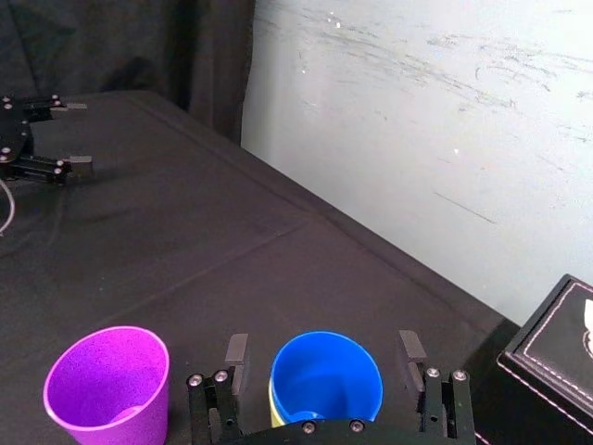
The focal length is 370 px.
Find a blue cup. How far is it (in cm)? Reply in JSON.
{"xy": [324, 377], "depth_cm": 24.1}
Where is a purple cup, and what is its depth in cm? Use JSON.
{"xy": [106, 389], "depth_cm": 24.3}
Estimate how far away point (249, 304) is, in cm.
36.1
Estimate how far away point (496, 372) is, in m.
0.237
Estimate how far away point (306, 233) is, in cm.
46.1
